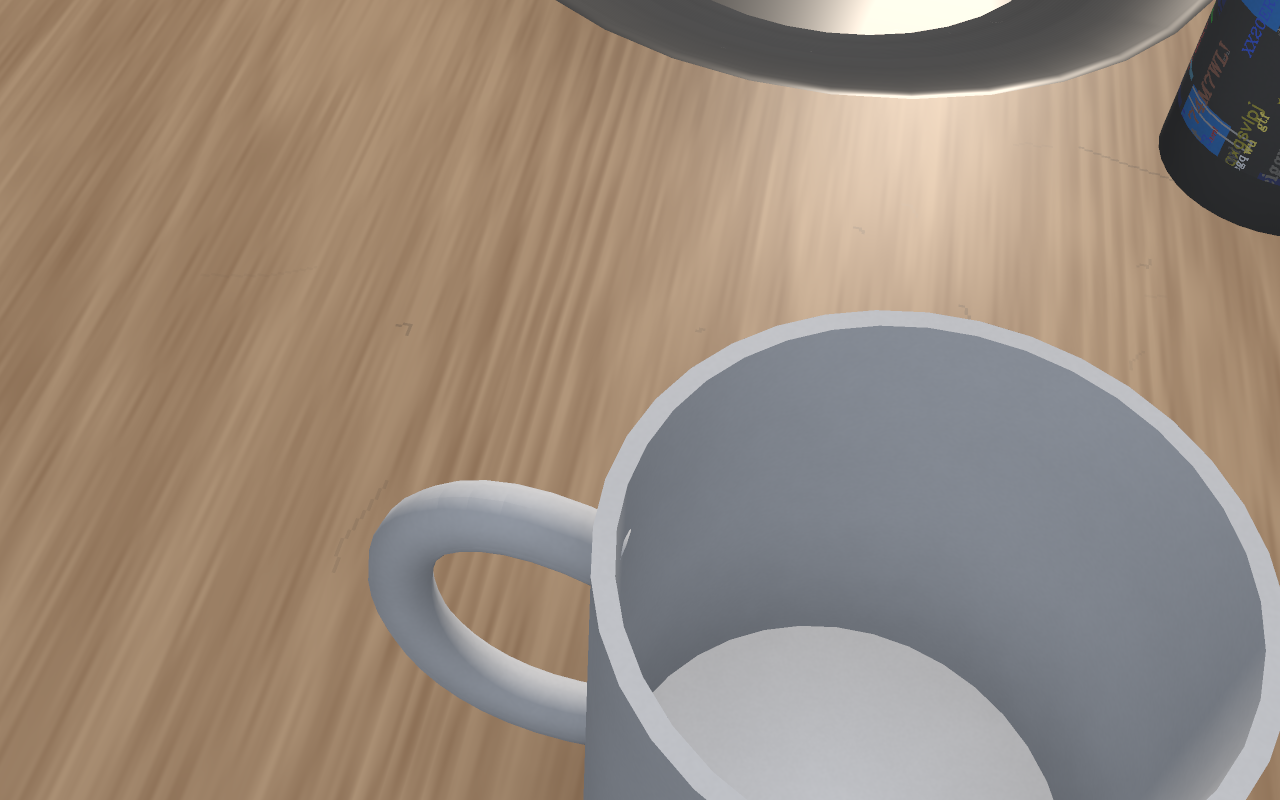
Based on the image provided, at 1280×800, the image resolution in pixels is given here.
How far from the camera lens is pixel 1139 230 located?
343mm

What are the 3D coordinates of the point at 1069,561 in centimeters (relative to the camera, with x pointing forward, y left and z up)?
(21.8, -6.7, -2.5)

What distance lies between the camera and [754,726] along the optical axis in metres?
0.25

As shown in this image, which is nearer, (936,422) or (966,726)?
(936,422)

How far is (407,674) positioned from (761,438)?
0.292 ft

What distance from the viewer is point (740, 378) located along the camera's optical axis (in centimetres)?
19.7

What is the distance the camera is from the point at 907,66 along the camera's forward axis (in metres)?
0.36

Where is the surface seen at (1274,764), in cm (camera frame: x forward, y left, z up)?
(25.5, -11.6, -6.7)

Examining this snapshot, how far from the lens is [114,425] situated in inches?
11.49

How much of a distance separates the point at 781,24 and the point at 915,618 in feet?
0.63

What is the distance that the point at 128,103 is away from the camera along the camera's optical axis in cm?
35.6

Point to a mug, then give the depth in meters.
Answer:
(879,583), 0.251 meters

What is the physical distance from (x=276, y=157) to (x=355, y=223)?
0.03 metres

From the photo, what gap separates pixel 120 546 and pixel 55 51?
0.531 feet

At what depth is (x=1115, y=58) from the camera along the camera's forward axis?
0.35 meters

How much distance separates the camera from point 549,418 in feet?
0.98

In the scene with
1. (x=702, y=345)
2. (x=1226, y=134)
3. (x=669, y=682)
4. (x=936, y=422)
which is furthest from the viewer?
(x=1226, y=134)

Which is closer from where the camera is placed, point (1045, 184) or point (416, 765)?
point (416, 765)
